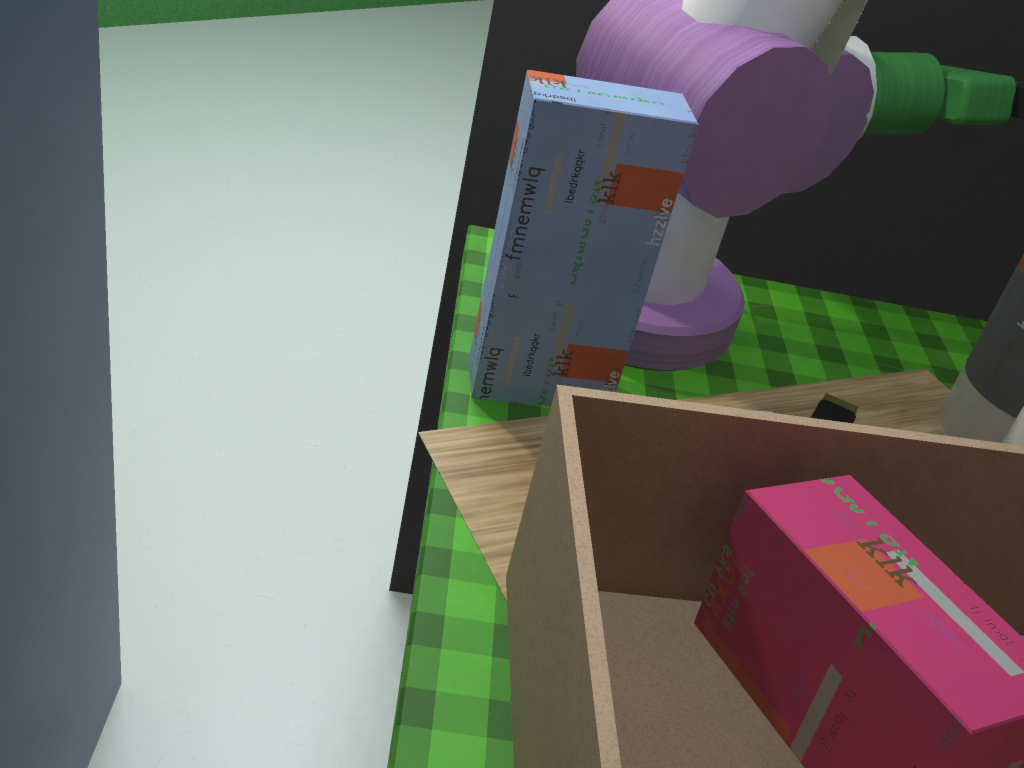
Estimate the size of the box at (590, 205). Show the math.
Physical size ≈ 19.2 cm
Edge pixels: (550, 405), (615, 83)
Size in the image = √((615 - 550)² + (405 - 83)²) = 328 px
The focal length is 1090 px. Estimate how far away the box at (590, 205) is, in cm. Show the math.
Depth = focal length × physical size / size in the image = 1090 × 19.2 / 328 = 63.8 cm
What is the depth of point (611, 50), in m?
0.655
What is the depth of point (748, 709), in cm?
49.7
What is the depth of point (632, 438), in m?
0.480
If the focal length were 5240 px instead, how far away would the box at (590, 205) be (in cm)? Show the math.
Depth = focal length × physical size / size in the image = 5240 × 19.2 / 328 = 306.7 cm
